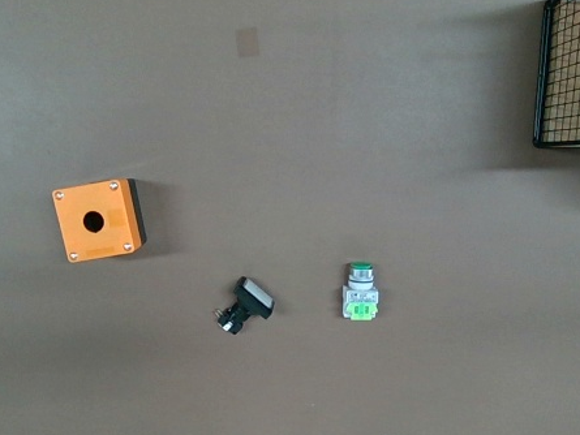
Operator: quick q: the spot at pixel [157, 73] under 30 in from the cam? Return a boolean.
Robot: true
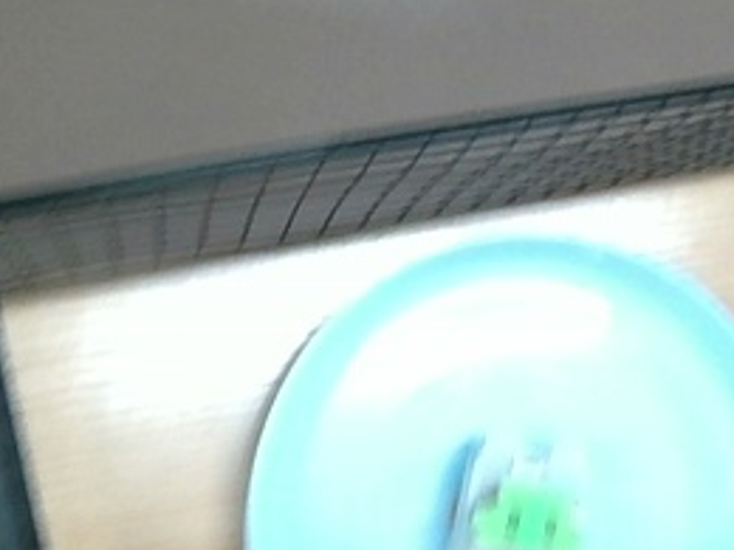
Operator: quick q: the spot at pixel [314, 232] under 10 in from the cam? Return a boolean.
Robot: false
